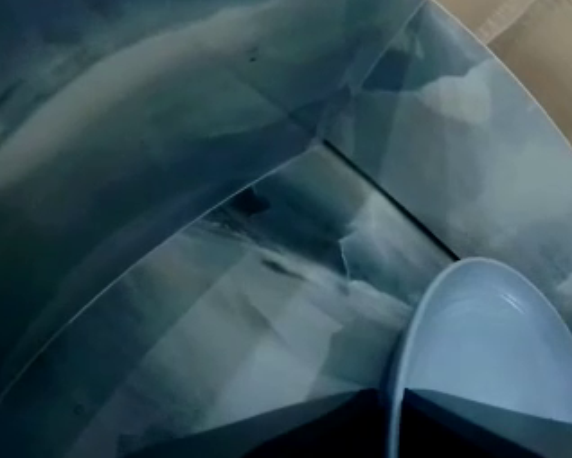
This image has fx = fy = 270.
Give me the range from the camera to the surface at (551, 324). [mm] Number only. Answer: 129
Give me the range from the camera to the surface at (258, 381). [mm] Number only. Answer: 92
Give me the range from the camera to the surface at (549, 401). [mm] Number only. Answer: 110
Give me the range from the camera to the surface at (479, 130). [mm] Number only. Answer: 146
